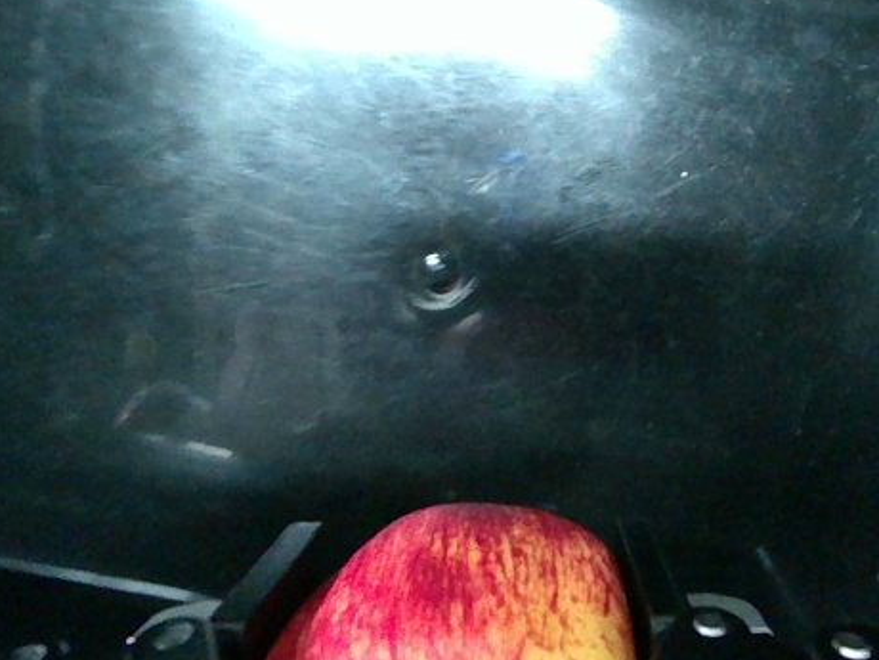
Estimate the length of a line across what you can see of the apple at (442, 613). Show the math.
Physical span: about 5.4 cm
Endpoints: (299, 613), (627, 613)
Span in the image = 627 - 299 = 328 px
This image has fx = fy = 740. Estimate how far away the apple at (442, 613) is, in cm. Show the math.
Depth = focal length * physical span / span in the image = 740 * 5.4 / 328 = 12.2 cm
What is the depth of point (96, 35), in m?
0.183
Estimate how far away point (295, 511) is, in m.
0.206
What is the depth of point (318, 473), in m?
0.204
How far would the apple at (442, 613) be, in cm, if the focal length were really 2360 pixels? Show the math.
Depth = focal length * physical span / span in the image = 2360 * 5.4 / 328 = 38.9 cm
